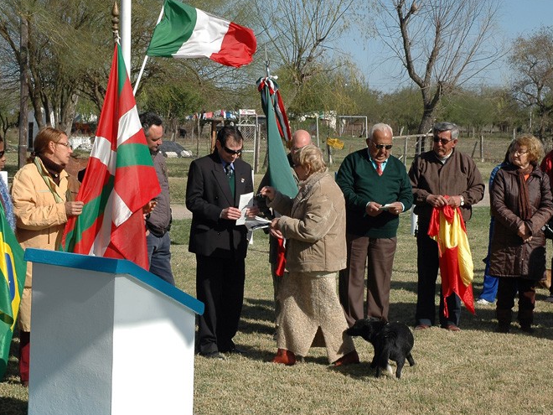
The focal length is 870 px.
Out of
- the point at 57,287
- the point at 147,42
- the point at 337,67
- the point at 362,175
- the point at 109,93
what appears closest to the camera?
the point at 57,287

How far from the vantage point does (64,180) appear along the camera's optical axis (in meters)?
6.46

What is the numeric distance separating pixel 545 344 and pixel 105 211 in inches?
179

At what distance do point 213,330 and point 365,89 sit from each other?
134 feet

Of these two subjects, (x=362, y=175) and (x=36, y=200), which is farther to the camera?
(x=362, y=175)

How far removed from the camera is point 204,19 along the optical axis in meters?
8.28

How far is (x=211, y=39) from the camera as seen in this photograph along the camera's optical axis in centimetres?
845

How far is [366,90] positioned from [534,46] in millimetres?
12490

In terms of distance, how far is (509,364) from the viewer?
7235mm

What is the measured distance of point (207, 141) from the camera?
226ft

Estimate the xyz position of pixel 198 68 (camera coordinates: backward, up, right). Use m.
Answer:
(-25.04, 4.02, -2.26)

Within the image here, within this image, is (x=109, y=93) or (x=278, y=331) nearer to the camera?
(x=109, y=93)

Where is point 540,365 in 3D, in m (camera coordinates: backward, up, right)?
(-7.18, -1.32, 2.20)

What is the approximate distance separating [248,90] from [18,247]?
21.3 metres

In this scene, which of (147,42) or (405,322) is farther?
(147,42)

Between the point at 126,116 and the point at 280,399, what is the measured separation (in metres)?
2.23

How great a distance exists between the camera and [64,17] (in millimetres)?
22342

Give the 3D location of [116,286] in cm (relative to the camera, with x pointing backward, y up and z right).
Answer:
(-425, -39, -79)

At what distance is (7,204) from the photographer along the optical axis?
19.3 feet

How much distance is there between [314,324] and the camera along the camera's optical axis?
7.00 meters

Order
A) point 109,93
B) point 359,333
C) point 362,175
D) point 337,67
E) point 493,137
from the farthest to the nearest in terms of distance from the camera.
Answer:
point 493,137, point 337,67, point 362,175, point 359,333, point 109,93

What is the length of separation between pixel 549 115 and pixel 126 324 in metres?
41.3

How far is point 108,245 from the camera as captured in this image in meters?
5.49
